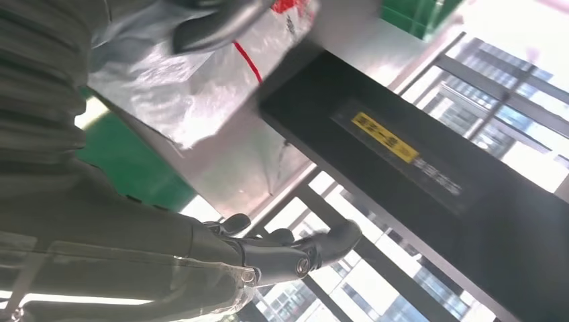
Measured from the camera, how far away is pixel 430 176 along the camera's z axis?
1.049 ft

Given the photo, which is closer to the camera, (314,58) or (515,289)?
(515,289)

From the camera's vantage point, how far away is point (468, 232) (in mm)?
289

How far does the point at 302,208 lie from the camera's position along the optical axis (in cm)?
243.6

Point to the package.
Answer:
[202, 74]

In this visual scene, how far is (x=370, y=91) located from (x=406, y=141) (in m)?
0.082

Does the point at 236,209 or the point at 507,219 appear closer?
the point at 507,219

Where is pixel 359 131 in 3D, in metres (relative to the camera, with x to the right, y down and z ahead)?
(0.092, -0.041, 0.353)

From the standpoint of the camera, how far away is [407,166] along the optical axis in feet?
1.073

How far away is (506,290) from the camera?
0.864 ft

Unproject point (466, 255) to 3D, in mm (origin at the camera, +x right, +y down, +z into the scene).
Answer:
(179, 89, 281)

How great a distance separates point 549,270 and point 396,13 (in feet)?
1.318

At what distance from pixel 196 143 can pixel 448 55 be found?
8.681 feet

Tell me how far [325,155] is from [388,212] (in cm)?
9.6

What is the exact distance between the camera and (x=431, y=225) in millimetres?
296

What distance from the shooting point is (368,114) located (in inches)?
14.24

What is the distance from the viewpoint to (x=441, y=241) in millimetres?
289

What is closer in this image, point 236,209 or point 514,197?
point 514,197
